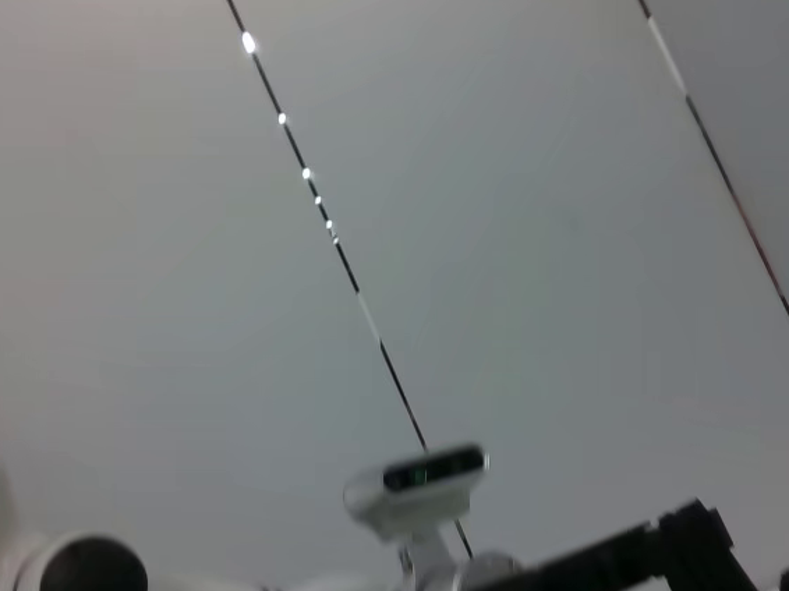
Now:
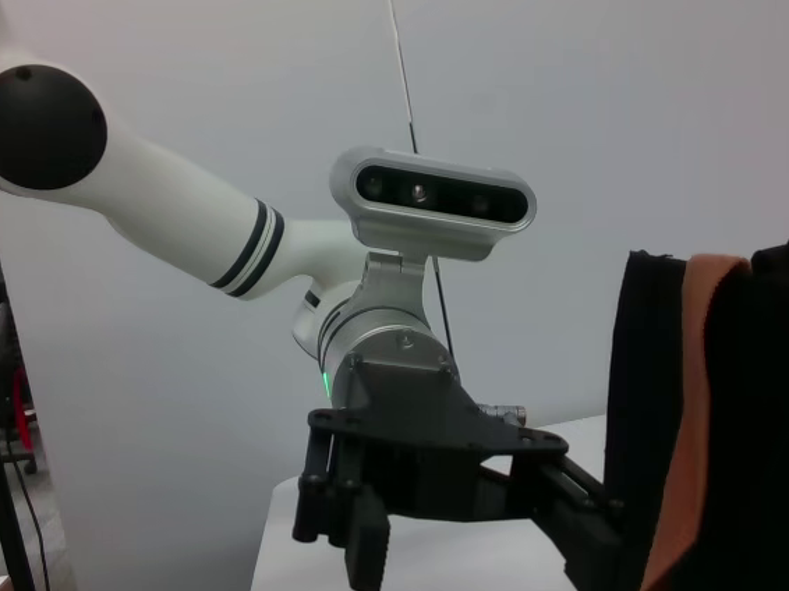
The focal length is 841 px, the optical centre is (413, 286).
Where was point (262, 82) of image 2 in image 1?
[261, 398]
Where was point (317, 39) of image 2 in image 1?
[302, 347]
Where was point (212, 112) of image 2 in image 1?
[220, 435]
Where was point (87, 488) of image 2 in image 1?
out of view
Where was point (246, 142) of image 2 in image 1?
[256, 455]
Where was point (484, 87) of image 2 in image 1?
[461, 351]
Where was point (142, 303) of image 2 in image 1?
out of view
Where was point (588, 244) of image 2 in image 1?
[595, 472]
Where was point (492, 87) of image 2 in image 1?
[469, 349]
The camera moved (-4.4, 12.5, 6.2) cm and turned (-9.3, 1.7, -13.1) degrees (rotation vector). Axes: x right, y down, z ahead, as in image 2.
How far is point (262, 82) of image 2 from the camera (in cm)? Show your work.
Same point in image 1: (261, 398)
Lens distortion: small
Corrected for the turn = (261, 398) rotated by (9.3, -1.7, 13.1) degrees = (230, 222)
Parallax in y = 222 - 82 = 140 px
Pixels from centre = 222 - 286 = -64 px
Depth = (focal length · move down - pixels from centre · move ahead) / parallax = (841 · 12.5 - (-64) · 6.2) / 140 = (10512.5 - (-396.8)) / 140 = 10909.3 / 140 = 77.9 cm
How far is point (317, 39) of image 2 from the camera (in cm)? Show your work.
Same point in image 1: (302, 347)
Lens distortion: small
Corrected for the turn = (302, 347) rotated by (9.3, -1.7, 13.1) degrees = (281, 181)
Parallax in y = 181 - 39 = 142 px
Pixels from centre = 181 - 286 = -105 px
Depth = (focal length · move down - pixels from centre · move ahead) / parallax = (841 · 12.5 - (-105) · 6.2) / 142 = (10512.5 - (-651)) / 142 = 11163.5 / 142 = 78.6 cm
